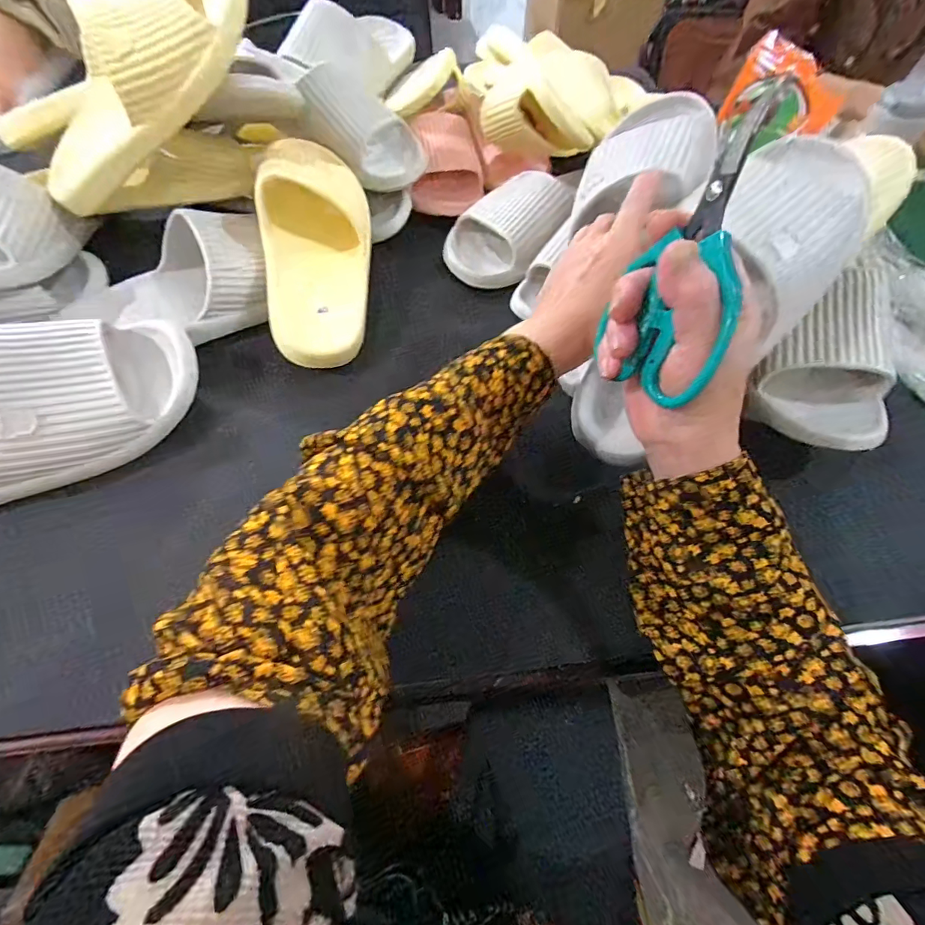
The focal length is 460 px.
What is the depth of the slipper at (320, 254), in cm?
41.9
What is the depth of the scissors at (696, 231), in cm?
22.4
